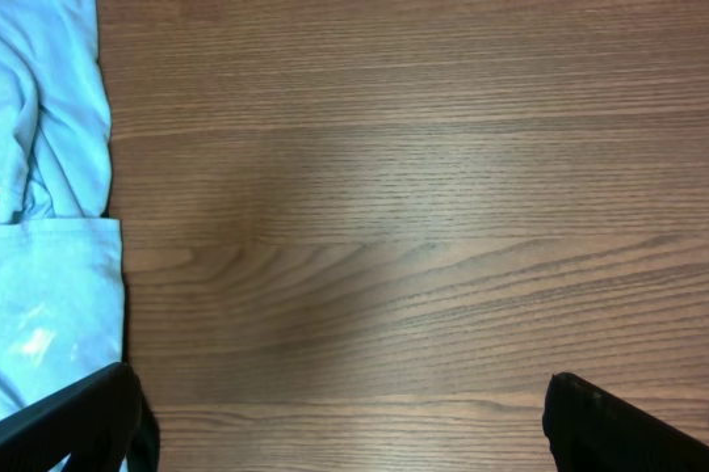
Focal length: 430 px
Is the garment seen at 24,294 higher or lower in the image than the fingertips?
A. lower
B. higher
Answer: B. higher
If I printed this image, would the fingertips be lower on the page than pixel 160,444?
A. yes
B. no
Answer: B. no
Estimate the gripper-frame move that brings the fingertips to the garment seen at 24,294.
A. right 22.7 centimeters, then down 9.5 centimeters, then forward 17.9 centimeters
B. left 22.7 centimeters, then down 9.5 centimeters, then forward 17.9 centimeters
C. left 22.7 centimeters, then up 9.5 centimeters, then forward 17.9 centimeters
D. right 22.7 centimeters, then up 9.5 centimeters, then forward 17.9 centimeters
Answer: B. left 22.7 centimeters, then down 9.5 centimeters, then forward 17.9 centimeters
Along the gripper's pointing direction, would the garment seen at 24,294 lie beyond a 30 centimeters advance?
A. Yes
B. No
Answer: B. No
